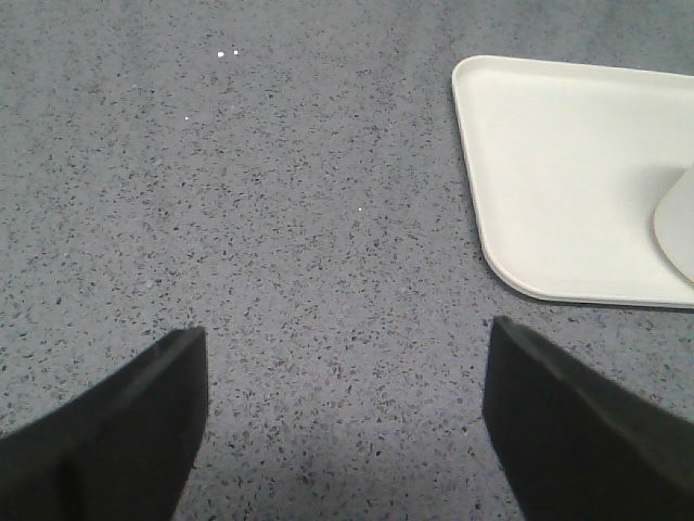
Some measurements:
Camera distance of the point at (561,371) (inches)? ~3.5 in
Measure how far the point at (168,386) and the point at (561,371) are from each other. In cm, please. ~6.7 cm
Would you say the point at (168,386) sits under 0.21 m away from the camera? yep
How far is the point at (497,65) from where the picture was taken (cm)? ~42.1 cm
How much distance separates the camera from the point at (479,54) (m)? ~0.440 m
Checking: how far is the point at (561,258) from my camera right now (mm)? ~321 mm
